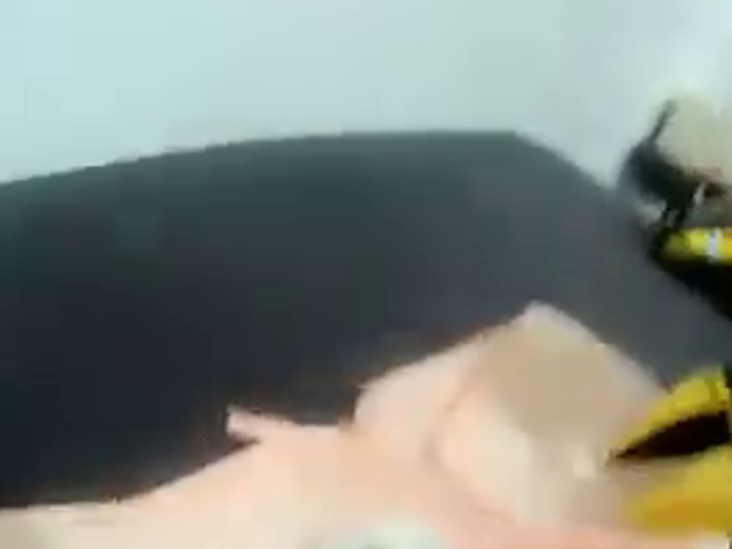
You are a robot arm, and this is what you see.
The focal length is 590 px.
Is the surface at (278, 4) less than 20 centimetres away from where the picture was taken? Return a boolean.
False
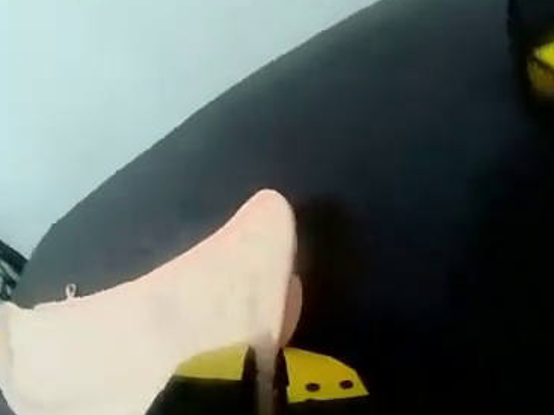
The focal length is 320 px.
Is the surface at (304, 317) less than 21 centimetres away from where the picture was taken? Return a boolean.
True
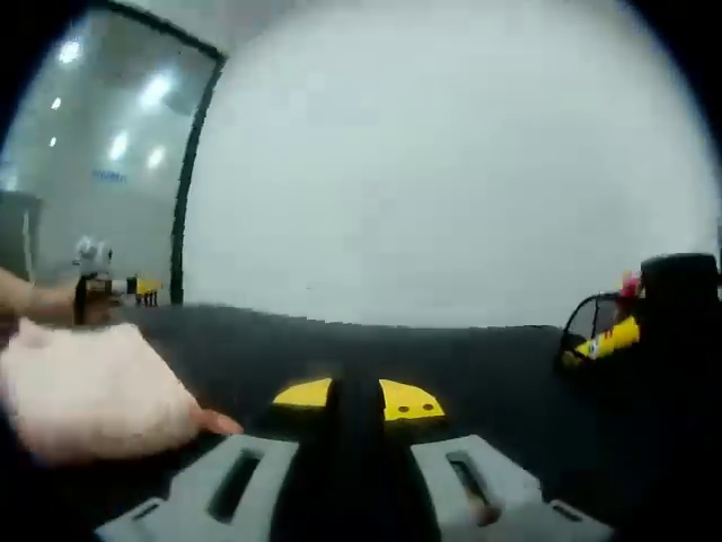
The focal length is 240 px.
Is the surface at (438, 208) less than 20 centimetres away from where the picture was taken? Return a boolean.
False
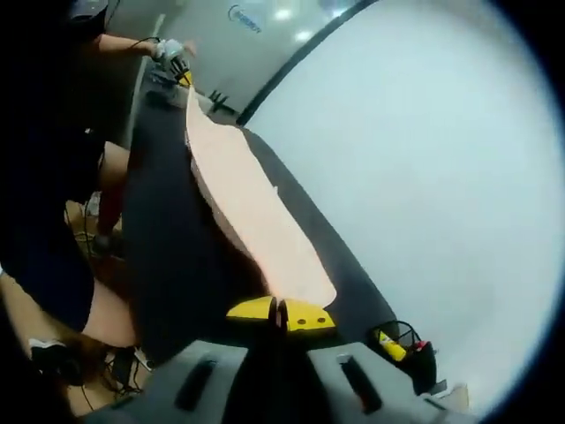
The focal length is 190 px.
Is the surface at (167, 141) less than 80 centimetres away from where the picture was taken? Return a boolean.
True
